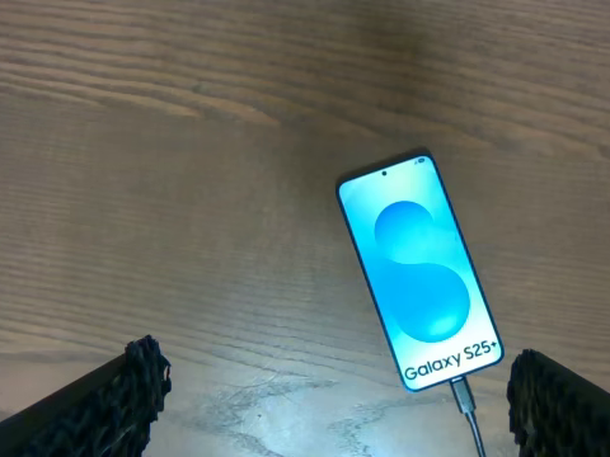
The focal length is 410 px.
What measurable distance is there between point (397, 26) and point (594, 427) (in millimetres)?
311

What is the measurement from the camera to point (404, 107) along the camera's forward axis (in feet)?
1.00

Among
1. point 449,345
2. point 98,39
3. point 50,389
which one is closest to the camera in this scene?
point 449,345

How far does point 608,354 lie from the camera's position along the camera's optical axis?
27.8cm

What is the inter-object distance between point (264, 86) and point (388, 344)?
0.693ft

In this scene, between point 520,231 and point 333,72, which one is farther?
point 333,72

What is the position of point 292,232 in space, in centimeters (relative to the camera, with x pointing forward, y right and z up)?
(30.3, -0.8, -0.3)

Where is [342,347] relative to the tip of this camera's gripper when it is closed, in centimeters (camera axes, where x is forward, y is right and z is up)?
(19.9, 2.1, -5.1)

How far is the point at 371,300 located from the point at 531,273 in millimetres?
118

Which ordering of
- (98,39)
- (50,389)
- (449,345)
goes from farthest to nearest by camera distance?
(98,39)
(50,389)
(449,345)

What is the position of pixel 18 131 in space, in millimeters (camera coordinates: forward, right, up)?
(327, -215, 73)

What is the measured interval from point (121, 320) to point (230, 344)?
0.08 metres

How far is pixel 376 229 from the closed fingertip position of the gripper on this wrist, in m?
0.20

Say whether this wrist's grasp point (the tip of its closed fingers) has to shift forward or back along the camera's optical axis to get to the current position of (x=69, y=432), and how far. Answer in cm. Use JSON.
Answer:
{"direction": "back", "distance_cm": 2.5}

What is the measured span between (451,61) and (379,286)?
0.18 meters

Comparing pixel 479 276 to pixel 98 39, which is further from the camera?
pixel 98 39

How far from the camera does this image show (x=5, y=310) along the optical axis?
31.6 centimetres

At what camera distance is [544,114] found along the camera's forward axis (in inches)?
11.65

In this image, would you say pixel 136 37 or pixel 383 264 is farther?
pixel 136 37

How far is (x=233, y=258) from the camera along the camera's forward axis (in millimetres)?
306

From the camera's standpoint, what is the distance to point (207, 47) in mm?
321

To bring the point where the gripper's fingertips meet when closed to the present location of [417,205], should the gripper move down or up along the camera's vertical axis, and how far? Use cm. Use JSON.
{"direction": "up", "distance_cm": 5.0}

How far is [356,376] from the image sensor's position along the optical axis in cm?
29.1

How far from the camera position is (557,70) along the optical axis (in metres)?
0.30

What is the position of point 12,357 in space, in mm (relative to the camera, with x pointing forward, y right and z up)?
(313, -210, -93)

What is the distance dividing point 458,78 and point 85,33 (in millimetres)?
288

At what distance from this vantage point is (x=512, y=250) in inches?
11.39
